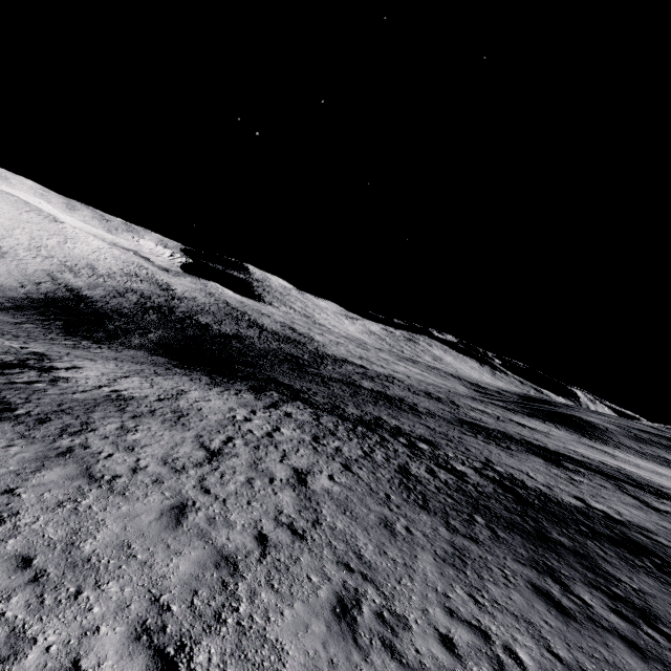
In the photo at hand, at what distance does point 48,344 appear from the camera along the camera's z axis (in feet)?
103

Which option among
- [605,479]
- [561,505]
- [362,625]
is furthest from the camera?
[605,479]

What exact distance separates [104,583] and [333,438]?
1368cm

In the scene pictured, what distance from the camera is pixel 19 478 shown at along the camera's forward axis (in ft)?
23.7

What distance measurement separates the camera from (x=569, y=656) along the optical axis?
6.65m

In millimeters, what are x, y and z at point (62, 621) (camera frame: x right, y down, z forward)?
(-3641, 3809, 4473)

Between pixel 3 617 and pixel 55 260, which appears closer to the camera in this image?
pixel 3 617

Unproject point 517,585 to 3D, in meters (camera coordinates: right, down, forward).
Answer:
(4.69, 6.45, 8.65)

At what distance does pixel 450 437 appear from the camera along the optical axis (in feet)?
87.1

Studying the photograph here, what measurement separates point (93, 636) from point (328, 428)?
16.4 meters

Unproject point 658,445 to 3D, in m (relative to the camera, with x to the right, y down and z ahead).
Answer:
(65.38, 22.15, 67.81)

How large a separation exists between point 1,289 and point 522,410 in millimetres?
99710

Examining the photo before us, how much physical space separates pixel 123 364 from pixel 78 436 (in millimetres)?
20427

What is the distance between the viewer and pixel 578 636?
23.9ft

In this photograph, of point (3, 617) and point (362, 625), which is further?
point (362, 625)

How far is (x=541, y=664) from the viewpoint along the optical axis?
6.27 m

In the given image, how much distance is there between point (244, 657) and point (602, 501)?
20743mm

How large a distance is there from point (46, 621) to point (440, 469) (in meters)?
16.4

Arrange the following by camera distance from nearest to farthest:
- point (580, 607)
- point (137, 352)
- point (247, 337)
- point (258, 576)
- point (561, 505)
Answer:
point (258, 576)
point (580, 607)
point (561, 505)
point (137, 352)
point (247, 337)

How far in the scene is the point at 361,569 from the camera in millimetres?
7562

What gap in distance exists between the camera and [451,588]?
781 centimetres

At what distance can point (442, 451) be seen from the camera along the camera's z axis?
2150 cm
